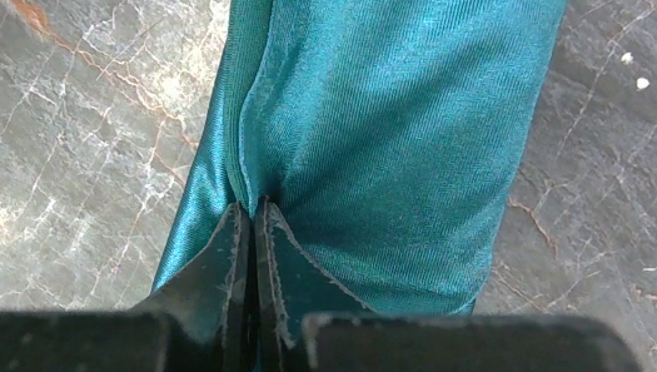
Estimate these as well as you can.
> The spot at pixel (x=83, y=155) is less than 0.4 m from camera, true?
yes
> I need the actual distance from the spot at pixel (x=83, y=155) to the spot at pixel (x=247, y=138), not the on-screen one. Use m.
about 0.055 m
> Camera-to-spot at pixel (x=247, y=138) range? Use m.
about 0.143 m
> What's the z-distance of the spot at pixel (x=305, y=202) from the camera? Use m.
about 0.147 m
